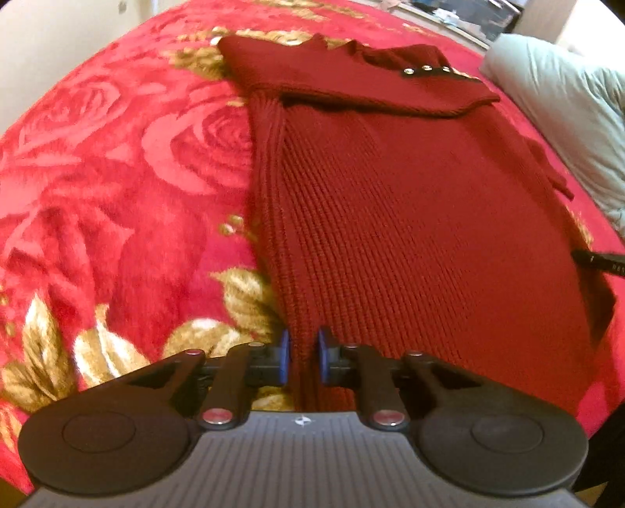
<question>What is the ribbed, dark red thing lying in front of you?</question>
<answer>It is a knitted garment, like a sweater.</answer>
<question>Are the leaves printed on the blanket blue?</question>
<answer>No, the leaves printed on the blanket are gold.</answer>
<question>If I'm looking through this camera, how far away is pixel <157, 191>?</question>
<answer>roughly 22.7 cm</answer>
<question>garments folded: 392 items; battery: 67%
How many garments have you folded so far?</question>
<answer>392 items</answer>
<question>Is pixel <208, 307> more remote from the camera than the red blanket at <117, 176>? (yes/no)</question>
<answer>no</answer>
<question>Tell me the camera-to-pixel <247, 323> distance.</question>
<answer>roughly 19.2 cm</answer>
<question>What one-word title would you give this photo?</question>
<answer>Laundry</answer>
